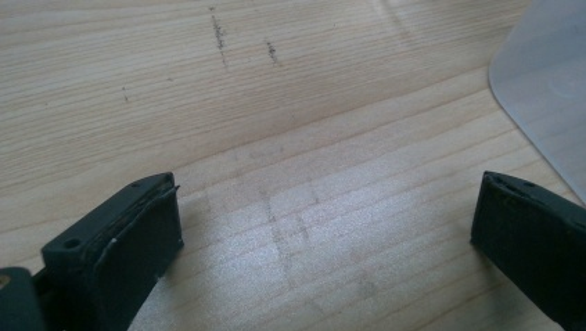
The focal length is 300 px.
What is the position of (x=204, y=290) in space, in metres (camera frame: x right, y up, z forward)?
(-0.027, -0.037, 0.090)

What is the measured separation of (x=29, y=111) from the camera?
118mm

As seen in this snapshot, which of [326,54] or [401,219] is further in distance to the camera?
[326,54]

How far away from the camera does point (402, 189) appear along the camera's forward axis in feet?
0.34

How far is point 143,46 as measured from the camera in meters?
0.13

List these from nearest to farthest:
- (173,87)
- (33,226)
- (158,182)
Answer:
1. (158,182)
2. (33,226)
3. (173,87)

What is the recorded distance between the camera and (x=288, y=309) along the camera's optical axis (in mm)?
87

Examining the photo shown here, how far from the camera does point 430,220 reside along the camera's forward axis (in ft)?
0.33

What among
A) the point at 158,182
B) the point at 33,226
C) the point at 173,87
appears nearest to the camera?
the point at 158,182

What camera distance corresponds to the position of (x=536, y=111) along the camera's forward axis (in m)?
0.12

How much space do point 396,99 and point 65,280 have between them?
117 millimetres

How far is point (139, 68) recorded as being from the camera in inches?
5.04

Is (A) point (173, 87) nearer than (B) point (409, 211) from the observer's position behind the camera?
No

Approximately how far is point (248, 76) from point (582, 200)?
12.8cm

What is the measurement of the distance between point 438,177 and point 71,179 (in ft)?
0.43

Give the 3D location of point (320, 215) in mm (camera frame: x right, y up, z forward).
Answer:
(9, -17, 100)

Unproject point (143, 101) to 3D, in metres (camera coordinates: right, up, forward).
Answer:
(-0.060, 0.026, 0.120)

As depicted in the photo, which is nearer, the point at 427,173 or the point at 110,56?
the point at 427,173

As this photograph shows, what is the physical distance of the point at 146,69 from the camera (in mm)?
128

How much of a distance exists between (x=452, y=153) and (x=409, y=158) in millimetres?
16

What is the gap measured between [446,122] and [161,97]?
0.11m

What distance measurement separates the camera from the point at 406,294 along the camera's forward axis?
0.292 ft

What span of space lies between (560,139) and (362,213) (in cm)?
8.0
